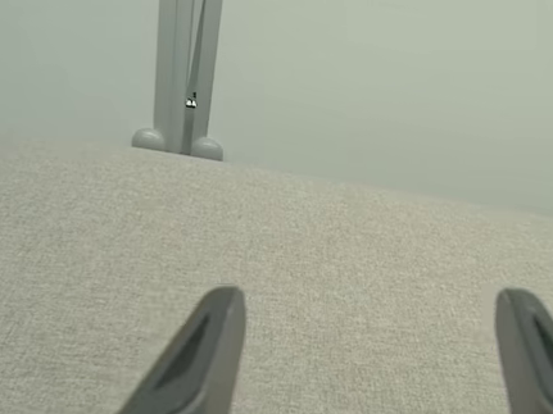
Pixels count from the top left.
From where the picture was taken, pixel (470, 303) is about 34.3 cm away.
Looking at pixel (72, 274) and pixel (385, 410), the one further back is pixel (72, 274).
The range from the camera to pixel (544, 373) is 8.1 cm.
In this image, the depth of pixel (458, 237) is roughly 41.8 cm.
